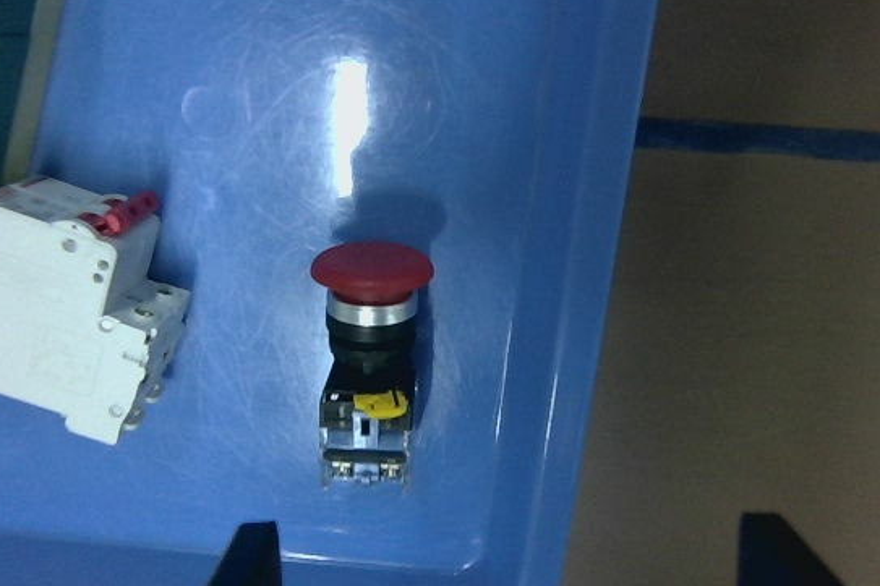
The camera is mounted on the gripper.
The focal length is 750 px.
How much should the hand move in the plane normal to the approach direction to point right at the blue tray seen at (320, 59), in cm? 4.6 centimetres to the left; 10.8 centimetres up
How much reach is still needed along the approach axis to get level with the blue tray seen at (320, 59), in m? 0.054 metres
